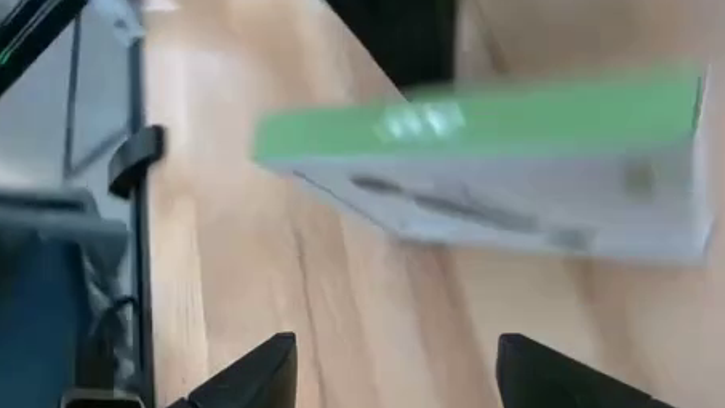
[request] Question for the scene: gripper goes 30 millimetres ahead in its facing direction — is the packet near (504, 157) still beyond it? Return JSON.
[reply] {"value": false}
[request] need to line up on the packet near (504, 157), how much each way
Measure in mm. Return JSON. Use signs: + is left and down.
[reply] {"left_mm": -24, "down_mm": -38}
